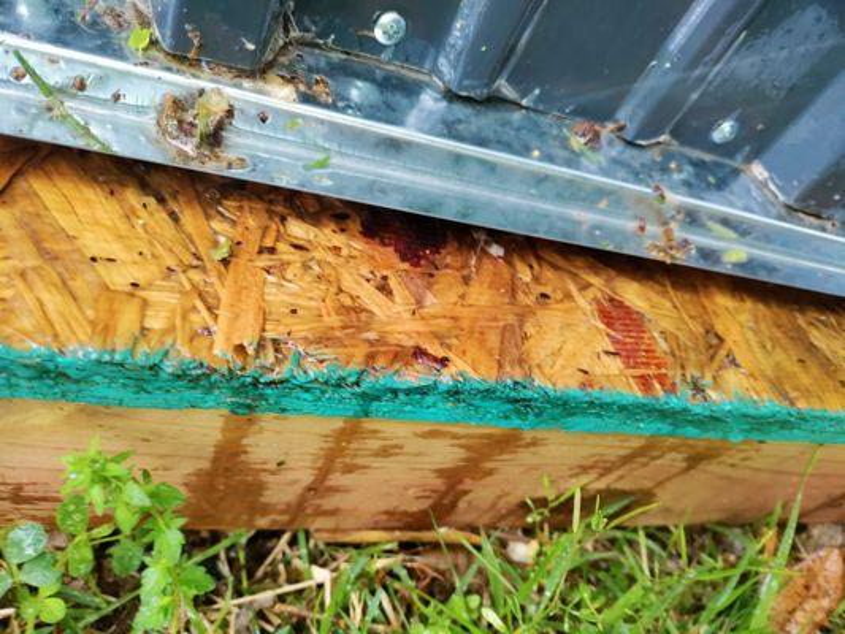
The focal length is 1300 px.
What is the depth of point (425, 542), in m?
0.588
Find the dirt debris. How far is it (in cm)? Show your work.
Position in the image: (198, 126)
Endpoints: (165, 95), (241, 165)
Apparent span = √((241 - 165)² + (165 - 95)²) = 103 px
Real span ≈ 3.5 cm
Distance = focal length · real span / apparent span = 1300 · 3.5 / 103 = 44.2 cm
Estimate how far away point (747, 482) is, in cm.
59.6
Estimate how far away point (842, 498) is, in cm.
63.6
